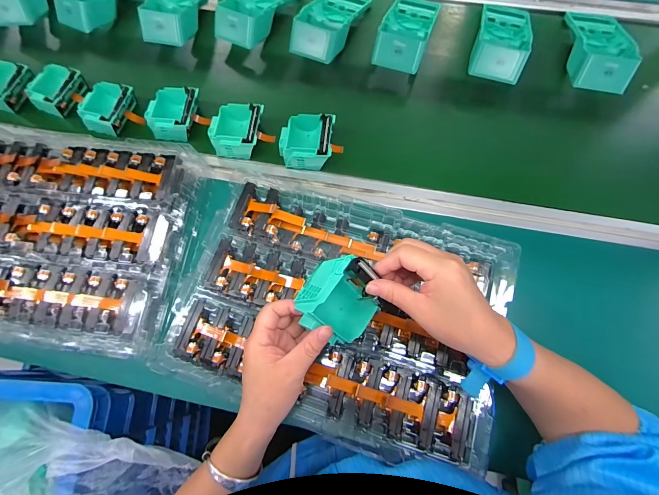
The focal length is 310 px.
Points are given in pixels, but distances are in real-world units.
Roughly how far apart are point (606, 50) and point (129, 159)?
783 mm

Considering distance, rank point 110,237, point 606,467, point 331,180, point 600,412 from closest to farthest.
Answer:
1. point 606,467
2. point 600,412
3. point 110,237
4. point 331,180

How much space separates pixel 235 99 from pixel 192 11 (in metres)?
0.19

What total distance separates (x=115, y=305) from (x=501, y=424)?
474 millimetres

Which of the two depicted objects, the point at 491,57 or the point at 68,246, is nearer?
the point at 68,246

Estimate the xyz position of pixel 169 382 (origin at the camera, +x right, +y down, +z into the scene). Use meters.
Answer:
(-0.188, 0.161, 0.368)

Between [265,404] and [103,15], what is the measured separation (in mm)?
735

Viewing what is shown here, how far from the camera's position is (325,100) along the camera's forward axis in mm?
561

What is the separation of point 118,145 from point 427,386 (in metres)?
0.49

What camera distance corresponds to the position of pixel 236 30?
1.750ft

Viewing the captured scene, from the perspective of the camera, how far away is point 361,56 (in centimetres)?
54.3

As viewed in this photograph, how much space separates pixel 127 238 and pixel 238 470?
0.29 m

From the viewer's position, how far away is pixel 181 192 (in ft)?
1.36

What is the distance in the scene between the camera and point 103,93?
50.9cm

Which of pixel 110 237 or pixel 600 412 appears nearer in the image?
pixel 600 412

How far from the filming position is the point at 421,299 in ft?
0.88

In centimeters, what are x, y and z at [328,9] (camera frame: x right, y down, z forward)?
(-0.1, -43.4, 57.1)

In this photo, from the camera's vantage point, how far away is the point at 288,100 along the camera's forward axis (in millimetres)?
545

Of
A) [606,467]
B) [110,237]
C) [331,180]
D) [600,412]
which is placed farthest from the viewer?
[331,180]

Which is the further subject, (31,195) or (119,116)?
(119,116)

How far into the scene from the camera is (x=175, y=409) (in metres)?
0.53

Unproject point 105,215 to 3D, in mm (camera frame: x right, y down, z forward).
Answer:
(-284, -41, 398)

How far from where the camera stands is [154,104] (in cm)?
49.5
